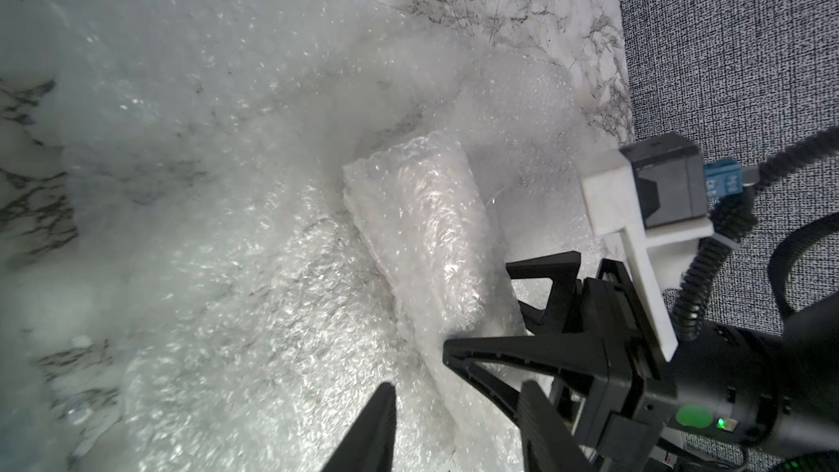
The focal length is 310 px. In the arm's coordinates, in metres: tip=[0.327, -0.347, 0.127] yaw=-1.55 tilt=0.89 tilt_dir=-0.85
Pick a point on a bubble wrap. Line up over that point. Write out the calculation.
Bubble wrap: pixel (410, 195)
Going straight down, the gripper lands at: (317, 322)
Gap right in the picture ≈ 0.027 m
Gap up in the picture ≈ 0.064 m
Picture right, in the arm's axes = (cos(yaw), sin(yaw)) = (cos(-1.55), sin(-1.55)) = (0.021, -1.000)
Picture up, in the arm's axes = (-sin(yaw), cos(yaw)) = (1.000, 0.021)
Move = gap right * picture right + gap up * picture up = 0.027 * (0.021, -1.000) + 0.064 * (1.000, 0.021) = (0.065, -0.026) m
Goal = tip + move = (0.327, -0.347) + (0.065, -0.026) = (0.392, -0.373) m
Length of the move = sqrt(0.065^2 + (-0.026)^2) = 0.070 m
Already lined up (within 0.02 m)? 0.070 >= 0.02, so no
